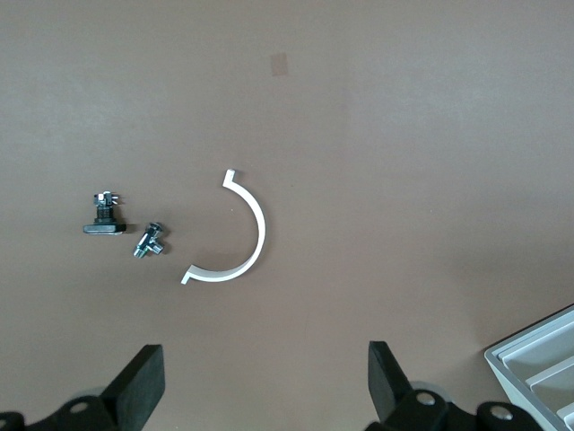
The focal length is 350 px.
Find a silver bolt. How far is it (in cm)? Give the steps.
Location: (148, 241)
Opposite edges: (145, 255), (161, 227)
Span in pixels = √((161 - 145)² + (255 - 227)²) = 32 px
True span ≈ 5.3 cm
Distance = focal length · true span / span in pixels = 350 · 5.3 / 32 = 58.0 cm
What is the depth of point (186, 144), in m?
0.519
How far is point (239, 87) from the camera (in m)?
0.500
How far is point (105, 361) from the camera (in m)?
0.597
